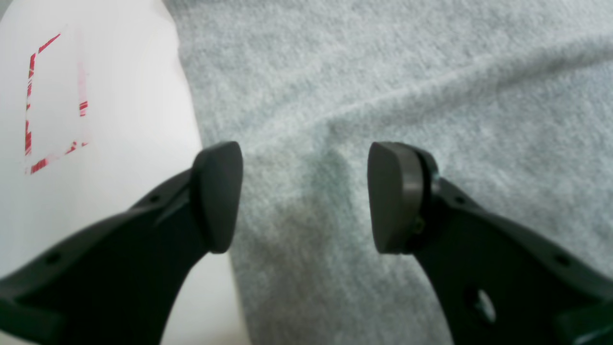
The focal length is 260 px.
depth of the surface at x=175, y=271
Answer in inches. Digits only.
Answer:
3.0
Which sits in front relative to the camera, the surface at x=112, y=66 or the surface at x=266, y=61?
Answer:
surface at x=266, y=61
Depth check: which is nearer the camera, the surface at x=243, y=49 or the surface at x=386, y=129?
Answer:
surface at x=386, y=129
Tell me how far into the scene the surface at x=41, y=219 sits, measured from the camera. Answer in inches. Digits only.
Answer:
8.0
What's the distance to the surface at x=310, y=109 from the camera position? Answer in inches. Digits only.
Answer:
6.4
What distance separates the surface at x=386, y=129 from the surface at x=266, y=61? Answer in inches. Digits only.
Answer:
3.7
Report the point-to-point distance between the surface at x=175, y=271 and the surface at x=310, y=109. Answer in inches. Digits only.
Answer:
4.6
